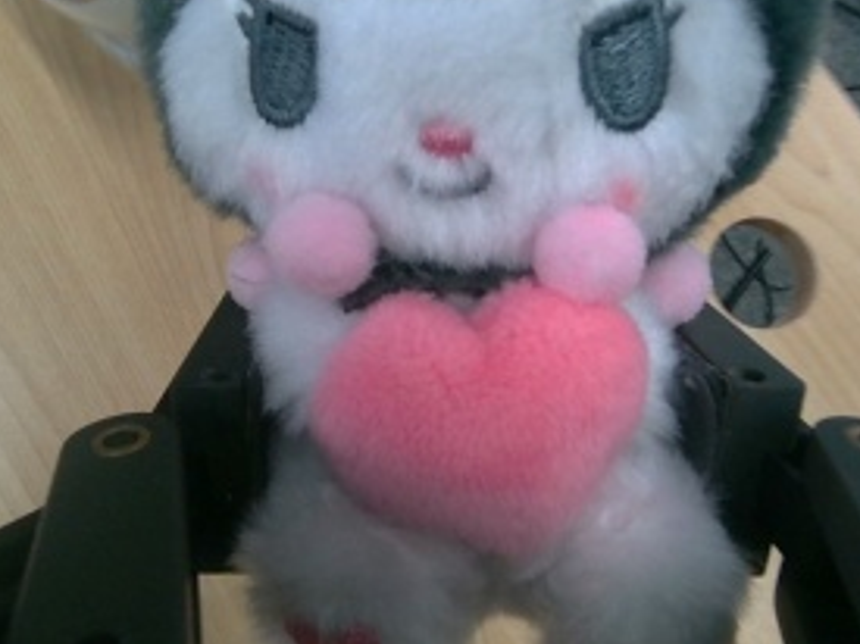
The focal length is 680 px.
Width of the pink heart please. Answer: 0.029 meters
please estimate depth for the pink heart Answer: 0.065 meters
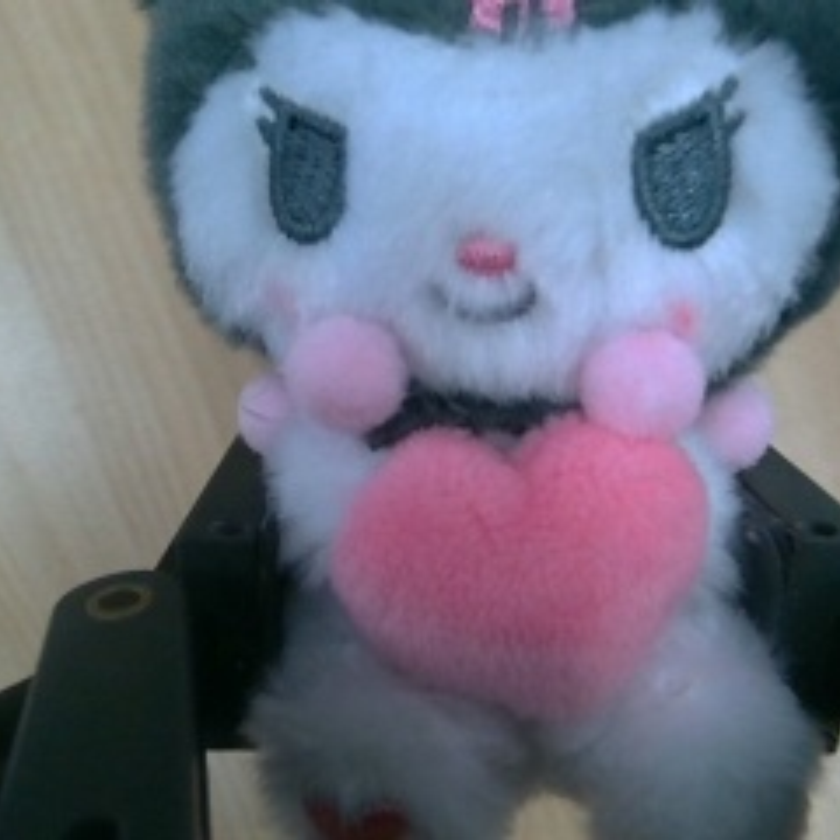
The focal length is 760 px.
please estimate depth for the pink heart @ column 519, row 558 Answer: 0.065 meters
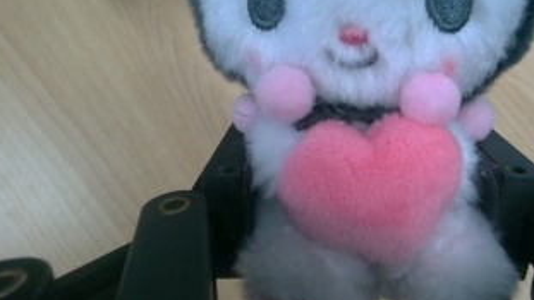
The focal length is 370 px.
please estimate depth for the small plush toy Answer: 0.065 meters
